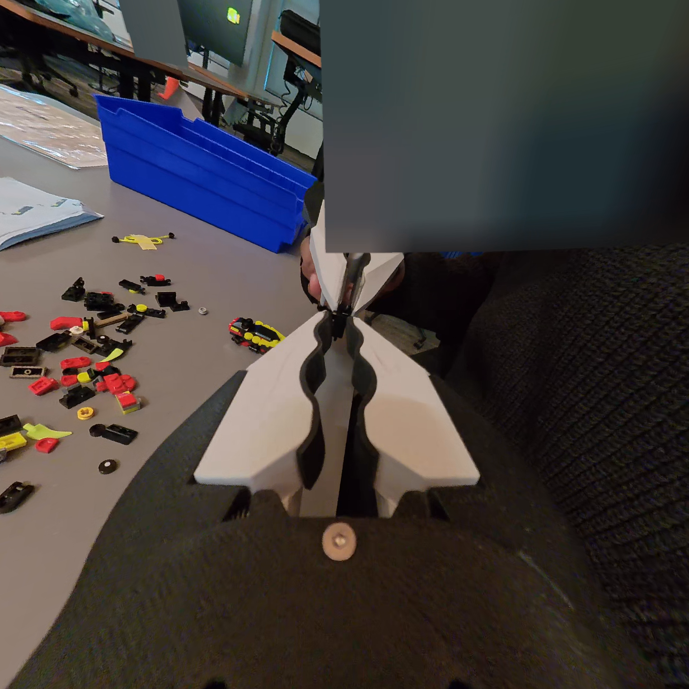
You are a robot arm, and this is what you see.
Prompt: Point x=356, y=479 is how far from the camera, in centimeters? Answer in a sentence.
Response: Seen from the camera, point x=356, y=479 lies at a depth of 23.2 centimeters.

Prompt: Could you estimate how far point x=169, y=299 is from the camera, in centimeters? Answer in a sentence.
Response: Point x=169, y=299 sits 28.9 centimeters from the camera.

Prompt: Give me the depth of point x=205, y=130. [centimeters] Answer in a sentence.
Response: The depth of point x=205, y=130 is 54.8 centimeters.

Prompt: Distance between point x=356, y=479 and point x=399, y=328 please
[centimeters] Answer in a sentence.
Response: A straight line from point x=356, y=479 to point x=399, y=328 would be 182.7 centimeters long.

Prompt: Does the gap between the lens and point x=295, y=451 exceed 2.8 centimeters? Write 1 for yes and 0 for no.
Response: 1

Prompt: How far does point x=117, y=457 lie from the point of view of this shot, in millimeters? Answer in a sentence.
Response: Measured from the camera, point x=117, y=457 is 176 millimeters away.

